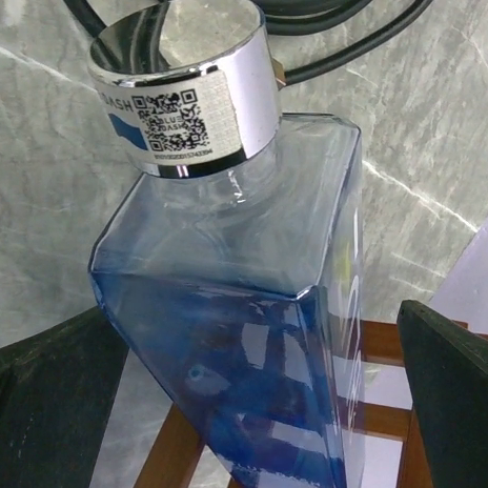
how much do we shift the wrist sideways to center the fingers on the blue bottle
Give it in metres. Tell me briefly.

0.005 m left to line up with the blue bottle.

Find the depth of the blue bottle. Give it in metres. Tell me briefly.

Looks like 0.092 m.

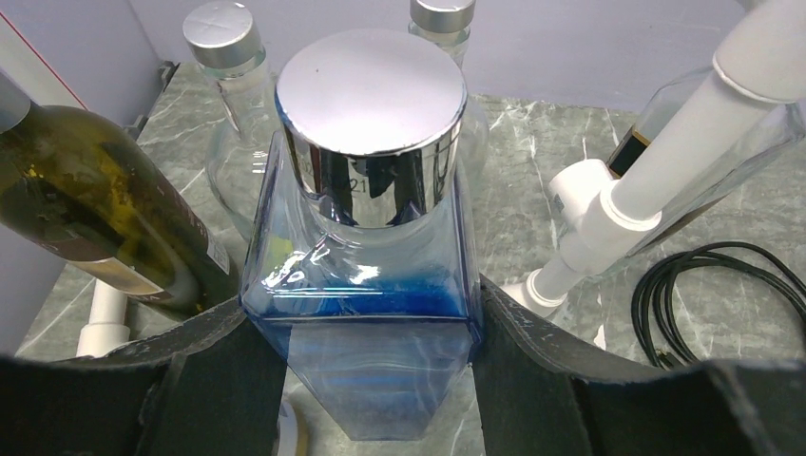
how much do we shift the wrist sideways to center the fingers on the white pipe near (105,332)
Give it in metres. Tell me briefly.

0.235 m left to line up with the white pipe near (105,332).

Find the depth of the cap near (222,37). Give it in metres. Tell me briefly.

Looks like 0.188 m.

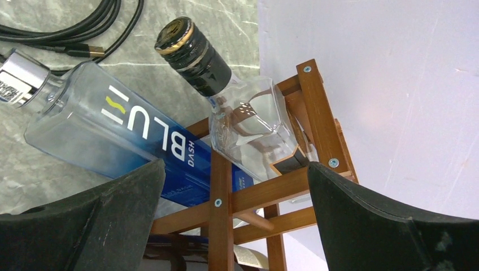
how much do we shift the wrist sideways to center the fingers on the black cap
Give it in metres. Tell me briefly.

0.029 m left to line up with the black cap.

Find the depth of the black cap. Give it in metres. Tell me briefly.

Looks like 0.141 m.

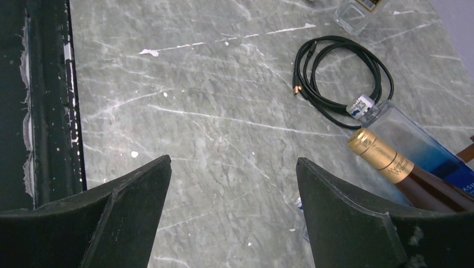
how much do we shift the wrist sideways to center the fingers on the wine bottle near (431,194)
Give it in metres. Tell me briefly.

0.197 m right to line up with the wine bottle near (431,194).

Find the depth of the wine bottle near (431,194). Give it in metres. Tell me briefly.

Looks like 0.241 m.

